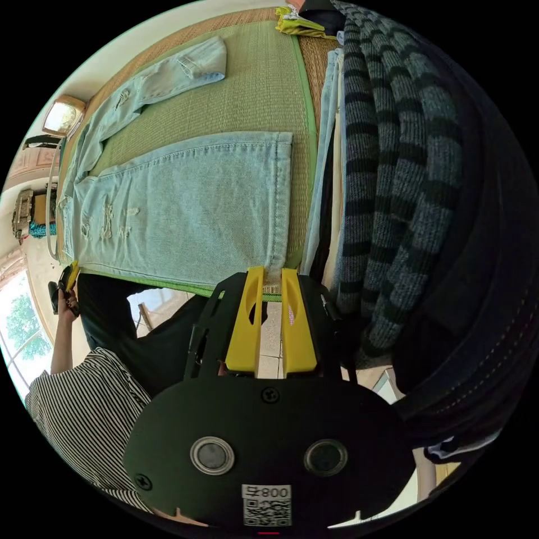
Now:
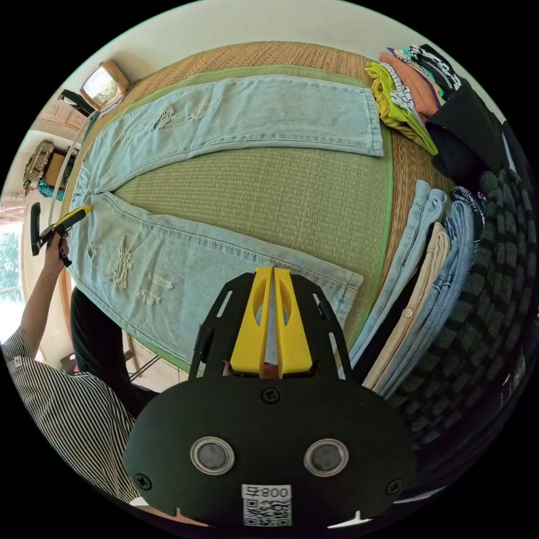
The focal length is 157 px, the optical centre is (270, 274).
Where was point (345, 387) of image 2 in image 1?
on the gripper
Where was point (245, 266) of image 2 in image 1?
[186, 156]
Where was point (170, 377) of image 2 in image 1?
hidden
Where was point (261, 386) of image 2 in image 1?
on the gripper
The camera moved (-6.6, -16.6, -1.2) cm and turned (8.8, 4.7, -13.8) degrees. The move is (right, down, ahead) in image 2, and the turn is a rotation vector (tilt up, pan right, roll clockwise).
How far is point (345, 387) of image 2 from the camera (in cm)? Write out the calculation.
Match in image 1: it moves with the camera, so can't triangulate
Depth ≈ 4.6 cm
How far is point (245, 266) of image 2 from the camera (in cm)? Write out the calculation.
Match in image 1: (186, 156)
Lens distortion: too large to triangulate
Depth ≈ 20.9 cm
